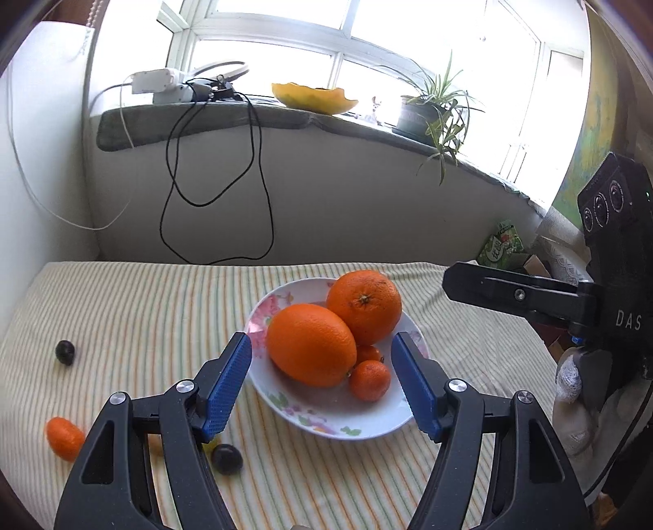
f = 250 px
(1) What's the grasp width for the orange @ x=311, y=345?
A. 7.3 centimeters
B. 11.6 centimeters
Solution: A
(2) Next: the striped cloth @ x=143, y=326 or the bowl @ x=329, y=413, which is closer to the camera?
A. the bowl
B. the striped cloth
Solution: A
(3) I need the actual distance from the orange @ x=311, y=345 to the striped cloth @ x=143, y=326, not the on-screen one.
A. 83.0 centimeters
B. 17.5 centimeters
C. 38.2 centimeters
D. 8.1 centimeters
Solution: B
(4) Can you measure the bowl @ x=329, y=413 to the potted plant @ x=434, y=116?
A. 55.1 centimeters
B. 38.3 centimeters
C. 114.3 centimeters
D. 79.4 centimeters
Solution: A
